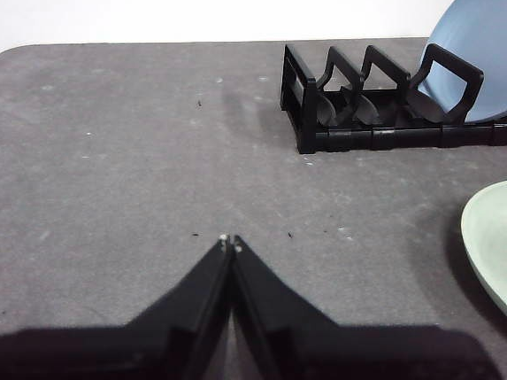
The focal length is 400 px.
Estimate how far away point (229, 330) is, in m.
0.237
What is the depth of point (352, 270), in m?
0.277
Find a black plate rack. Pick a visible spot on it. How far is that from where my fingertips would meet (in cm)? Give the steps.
Where the fingertips would meet: pixel (230, 249), depth: about 13.3 cm
Black plate rack: pixel (352, 118), depth: about 43.3 cm
Ahead = object depth - fingertip depth = 43.3 - 13.3 = 30.0 cm
Right of the fingertips: about 13.2 cm
Down from the fingertips: about -8.1 cm
Straight-line distance = sqrt(ahead^2 + right^2 + down^2) = sqrt(30.0^2 + 13.2^2 + (-8.1)^2) = 33.8 cm
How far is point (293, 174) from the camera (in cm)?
37.7
